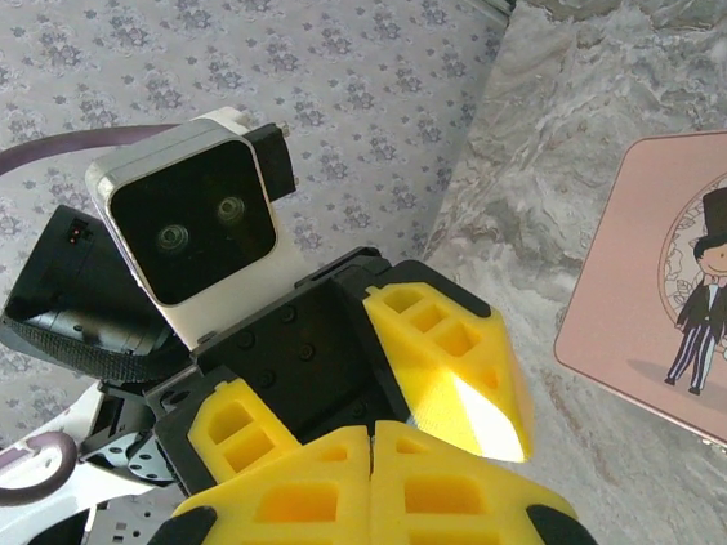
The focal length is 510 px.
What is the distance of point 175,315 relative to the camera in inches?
6.30

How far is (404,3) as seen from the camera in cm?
76.9

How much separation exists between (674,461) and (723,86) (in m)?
0.303

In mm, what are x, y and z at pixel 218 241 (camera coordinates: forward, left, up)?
(155, 45, 10)

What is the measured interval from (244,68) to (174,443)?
0.682m

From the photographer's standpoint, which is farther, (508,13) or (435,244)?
(508,13)

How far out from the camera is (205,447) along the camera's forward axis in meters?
0.123

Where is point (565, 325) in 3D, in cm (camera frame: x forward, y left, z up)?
(37.3, -15.0, -3.9)

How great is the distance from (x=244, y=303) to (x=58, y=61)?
0.641m

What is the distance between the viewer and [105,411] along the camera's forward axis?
291mm

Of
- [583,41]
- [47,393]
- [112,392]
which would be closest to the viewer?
[112,392]

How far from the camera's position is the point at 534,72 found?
65.6cm

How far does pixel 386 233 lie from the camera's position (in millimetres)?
828

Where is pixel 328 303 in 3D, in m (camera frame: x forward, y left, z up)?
(0.173, 0.012, -0.011)

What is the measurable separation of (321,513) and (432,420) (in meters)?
0.086

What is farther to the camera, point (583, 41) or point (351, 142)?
point (351, 142)

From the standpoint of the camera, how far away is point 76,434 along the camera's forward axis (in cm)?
29.8

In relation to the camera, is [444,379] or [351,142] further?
[351,142]

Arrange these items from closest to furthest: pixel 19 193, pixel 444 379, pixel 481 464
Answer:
1. pixel 481 464
2. pixel 444 379
3. pixel 19 193

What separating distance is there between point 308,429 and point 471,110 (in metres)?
0.769

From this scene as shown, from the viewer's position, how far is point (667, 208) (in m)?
0.326

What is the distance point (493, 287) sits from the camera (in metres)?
0.598

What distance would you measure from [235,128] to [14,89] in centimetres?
64.9
